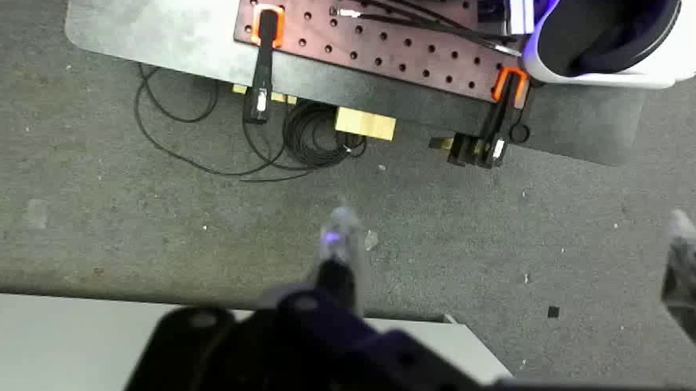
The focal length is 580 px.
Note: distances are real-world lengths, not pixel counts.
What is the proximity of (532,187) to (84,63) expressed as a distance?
1.132 metres

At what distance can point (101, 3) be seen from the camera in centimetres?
55.6

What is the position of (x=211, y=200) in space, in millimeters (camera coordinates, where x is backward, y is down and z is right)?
(-1376, 12, -313)

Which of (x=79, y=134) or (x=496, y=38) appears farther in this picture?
(x=79, y=134)

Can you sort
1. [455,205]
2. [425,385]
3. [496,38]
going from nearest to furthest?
[425,385] → [496,38] → [455,205]

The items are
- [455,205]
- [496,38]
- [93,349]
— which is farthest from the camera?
[455,205]

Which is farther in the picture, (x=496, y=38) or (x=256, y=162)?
(x=256, y=162)

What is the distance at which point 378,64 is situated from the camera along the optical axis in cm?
60.9

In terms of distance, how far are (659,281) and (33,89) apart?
1720 millimetres

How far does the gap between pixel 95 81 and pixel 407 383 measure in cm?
136.0

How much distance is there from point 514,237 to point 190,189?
854mm

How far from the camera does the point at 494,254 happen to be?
156.3cm

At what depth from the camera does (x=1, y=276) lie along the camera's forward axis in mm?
1318

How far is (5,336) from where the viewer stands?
1169 mm

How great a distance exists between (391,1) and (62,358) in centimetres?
92.2

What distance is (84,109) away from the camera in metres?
1.303

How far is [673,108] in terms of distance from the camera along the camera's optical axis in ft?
5.327

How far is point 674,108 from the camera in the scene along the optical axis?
1624 millimetres

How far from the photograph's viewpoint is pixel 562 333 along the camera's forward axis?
5.374 feet

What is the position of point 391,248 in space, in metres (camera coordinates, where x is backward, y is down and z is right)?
(-1.499, 0.139, 0.115)

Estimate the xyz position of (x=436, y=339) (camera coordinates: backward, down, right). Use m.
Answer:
(-1.437, 0.362, 0.223)

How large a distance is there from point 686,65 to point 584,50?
10.0 cm

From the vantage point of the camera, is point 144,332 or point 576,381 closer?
point 144,332
